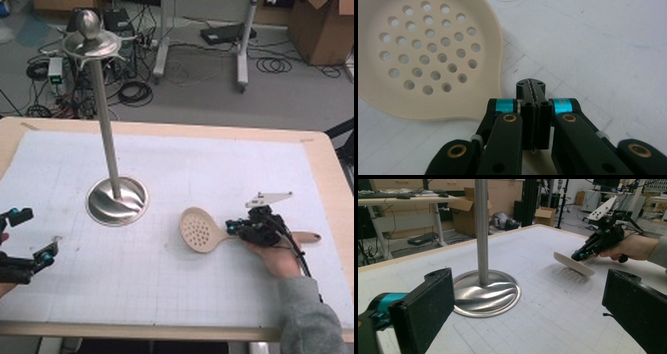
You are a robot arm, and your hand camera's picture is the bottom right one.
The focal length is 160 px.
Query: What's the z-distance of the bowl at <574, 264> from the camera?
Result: about 36.2 centimetres
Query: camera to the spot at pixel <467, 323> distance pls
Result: about 24.3 centimetres
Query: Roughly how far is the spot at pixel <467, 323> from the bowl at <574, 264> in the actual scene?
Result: about 25.9 centimetres
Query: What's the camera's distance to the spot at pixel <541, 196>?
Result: about 356.0 centimetres
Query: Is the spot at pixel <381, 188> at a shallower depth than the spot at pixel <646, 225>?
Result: yes
